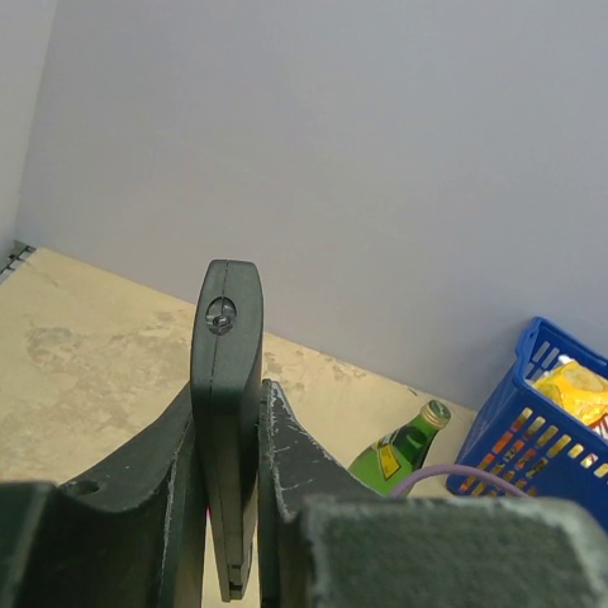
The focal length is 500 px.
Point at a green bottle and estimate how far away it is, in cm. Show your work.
Position in the image: (399, 452)
Endpoints: (392, 432), (420, 467)
Size in pixels = sqrt((420 - 392)**2 + (467 - 432)**2) = 45 px
True size ~ 4.4 cm
Depth = focal length * true size / size in pixels = 500 * 4.4 / 45 = 48.9 cm
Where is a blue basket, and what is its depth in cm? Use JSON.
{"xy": [523, 440], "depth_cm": 60.0}
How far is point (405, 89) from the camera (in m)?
0.623
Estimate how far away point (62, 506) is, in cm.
4.0
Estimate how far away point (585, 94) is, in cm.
61.6
